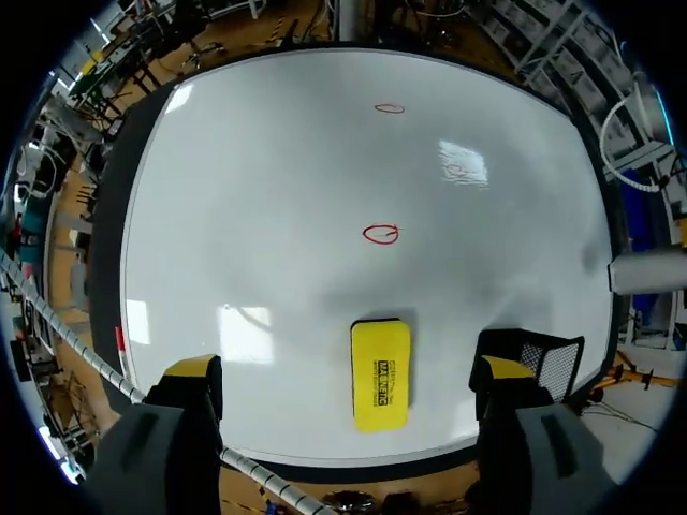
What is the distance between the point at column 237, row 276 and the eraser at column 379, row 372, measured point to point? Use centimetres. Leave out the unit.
16.0
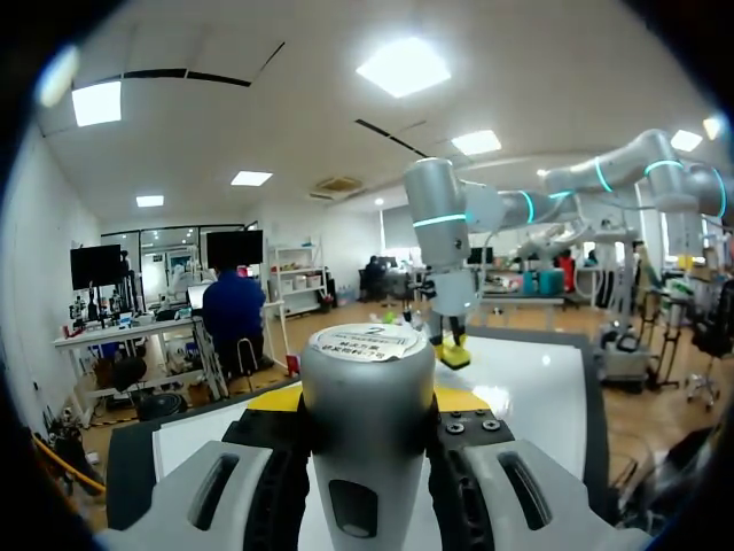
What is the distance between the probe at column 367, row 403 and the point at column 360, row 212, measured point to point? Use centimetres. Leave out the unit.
639.8
